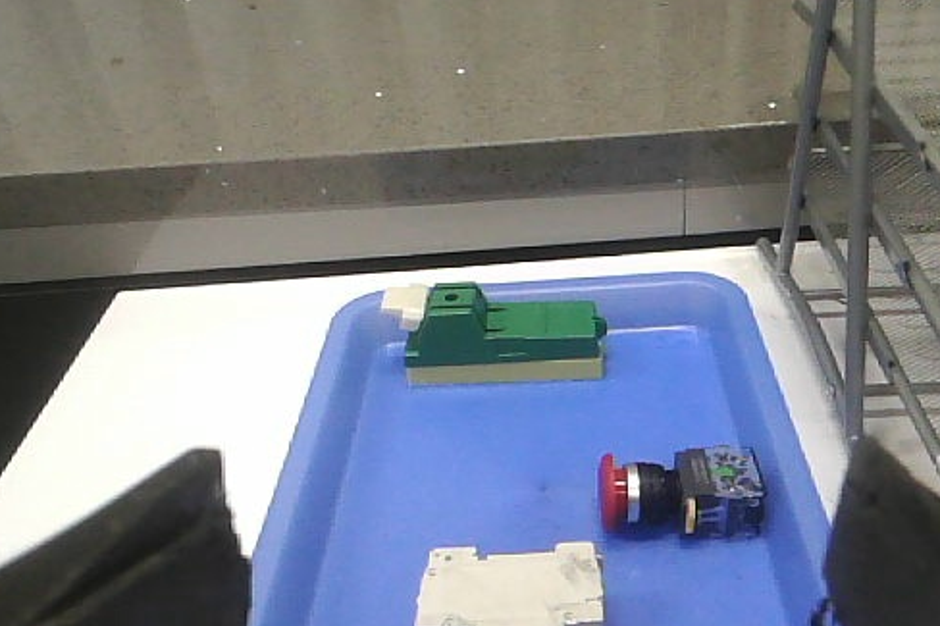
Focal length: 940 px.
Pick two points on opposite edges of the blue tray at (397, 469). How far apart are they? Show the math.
Actual span ≈ 25.6 cm
Opposite edges: (262, 533), (818, 506)
Span in pixels = √((818 - 262)² + (533 - 506)²) = 557 px
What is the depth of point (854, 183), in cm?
44.4
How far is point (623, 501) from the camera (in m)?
0.449
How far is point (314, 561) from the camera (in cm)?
45.2
